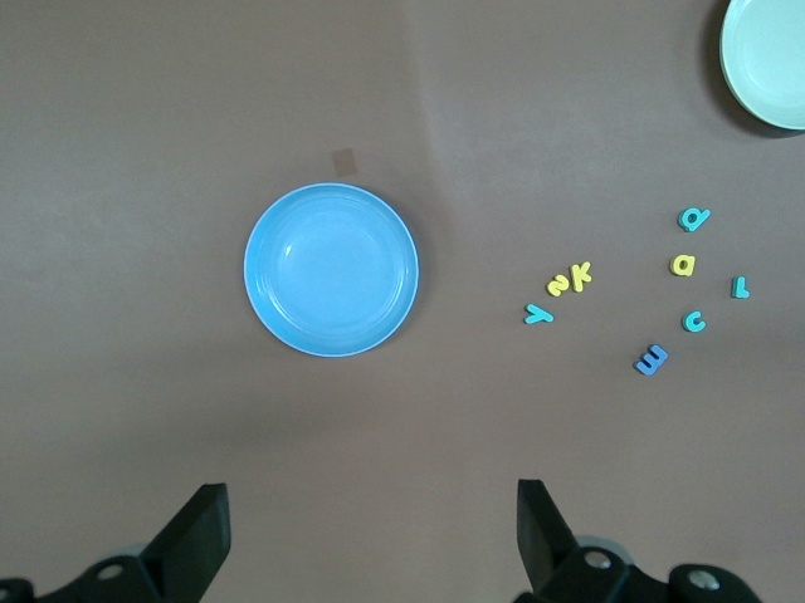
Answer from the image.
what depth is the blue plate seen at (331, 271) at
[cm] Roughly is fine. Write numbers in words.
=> Fifty-seven centimetres
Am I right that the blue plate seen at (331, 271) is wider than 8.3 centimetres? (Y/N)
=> Y
